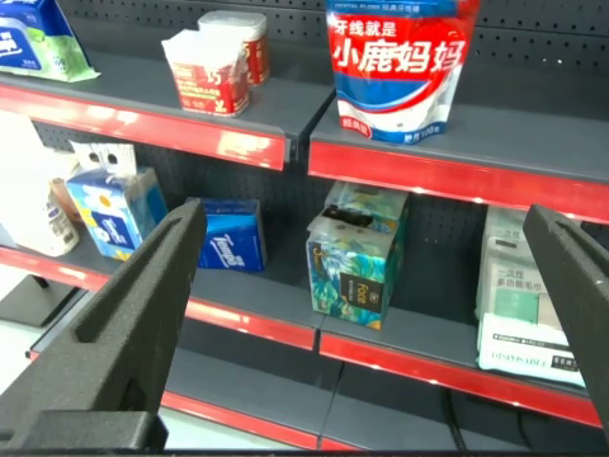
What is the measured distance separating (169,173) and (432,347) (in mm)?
707

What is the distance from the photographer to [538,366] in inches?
24.58

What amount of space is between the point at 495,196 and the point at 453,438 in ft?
2.32

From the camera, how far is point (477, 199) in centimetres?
43.5

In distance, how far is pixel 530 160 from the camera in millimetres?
422

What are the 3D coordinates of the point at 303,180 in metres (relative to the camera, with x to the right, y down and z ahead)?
(0.001, -0.100, 0.884)

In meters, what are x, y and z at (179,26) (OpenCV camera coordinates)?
(-0.215, -0.351, 0.741)

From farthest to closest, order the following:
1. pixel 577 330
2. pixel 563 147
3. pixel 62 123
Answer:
pixel 62 123
pixel 563 147
pixel 577 330

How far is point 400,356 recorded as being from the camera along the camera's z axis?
2.224 feet

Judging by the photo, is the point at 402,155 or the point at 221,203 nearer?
the point at 402,155

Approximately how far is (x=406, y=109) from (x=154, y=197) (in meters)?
0.54

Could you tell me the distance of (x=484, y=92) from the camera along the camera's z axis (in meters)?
0.55

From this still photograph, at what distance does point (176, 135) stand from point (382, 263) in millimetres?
329

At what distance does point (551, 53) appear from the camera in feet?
1.90

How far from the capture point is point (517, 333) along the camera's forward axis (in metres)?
0.64

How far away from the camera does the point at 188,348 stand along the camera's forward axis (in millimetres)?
1081

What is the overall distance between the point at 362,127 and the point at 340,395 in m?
0.72

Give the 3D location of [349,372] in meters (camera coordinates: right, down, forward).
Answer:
(0.114, 0.358, 1.018)

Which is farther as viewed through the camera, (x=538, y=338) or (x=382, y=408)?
(x=382, y=408)

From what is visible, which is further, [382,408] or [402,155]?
[382,408]

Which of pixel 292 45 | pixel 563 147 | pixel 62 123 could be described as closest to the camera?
pixel 563 147

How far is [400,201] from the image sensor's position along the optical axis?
2.290 feet

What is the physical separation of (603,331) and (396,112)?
1.270 feet
